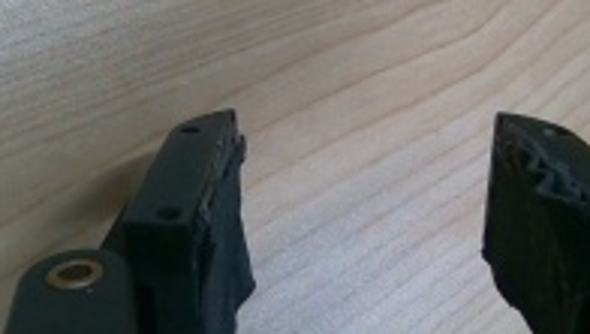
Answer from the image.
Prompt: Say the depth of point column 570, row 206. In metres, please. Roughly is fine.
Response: 0.08m.

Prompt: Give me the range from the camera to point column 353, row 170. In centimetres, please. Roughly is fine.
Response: 14cm.

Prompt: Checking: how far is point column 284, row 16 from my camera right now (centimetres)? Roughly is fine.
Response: 13cm.

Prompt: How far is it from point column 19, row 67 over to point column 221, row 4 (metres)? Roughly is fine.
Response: 0.04m.

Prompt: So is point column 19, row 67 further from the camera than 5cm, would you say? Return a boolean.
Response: True

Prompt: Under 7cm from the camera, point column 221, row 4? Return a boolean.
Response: False

